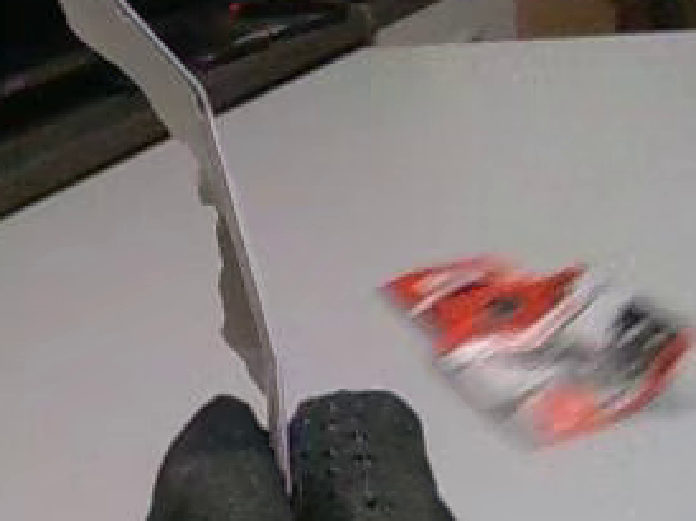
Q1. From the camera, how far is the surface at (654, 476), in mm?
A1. 330

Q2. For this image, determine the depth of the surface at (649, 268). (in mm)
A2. 467

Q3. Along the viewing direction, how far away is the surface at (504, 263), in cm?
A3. 49.6

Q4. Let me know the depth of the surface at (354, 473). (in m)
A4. 0.079

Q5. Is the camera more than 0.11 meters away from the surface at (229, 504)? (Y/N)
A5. N

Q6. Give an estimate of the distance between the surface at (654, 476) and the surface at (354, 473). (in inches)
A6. 10.7

